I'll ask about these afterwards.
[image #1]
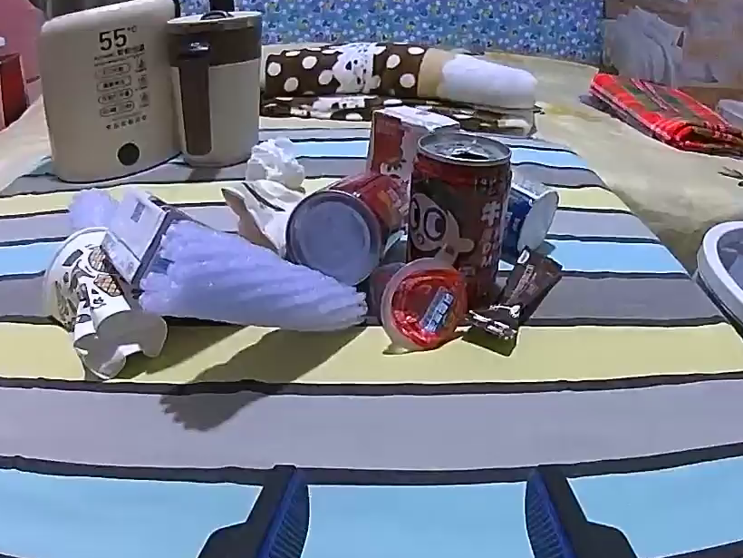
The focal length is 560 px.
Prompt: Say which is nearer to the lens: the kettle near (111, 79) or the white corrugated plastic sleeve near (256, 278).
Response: The white corrugated plastic sleeve.

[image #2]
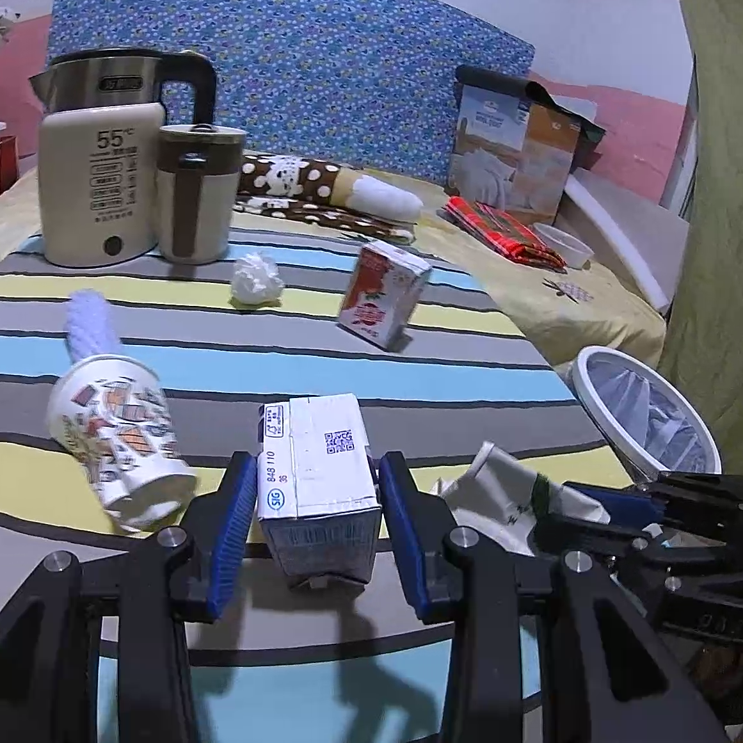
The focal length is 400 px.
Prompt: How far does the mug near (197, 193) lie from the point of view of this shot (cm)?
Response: 29.8 cm.

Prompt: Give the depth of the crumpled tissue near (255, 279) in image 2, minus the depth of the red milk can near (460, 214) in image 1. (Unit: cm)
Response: 4.8 cm.

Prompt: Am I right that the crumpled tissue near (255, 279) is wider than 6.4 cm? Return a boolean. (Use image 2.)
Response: False

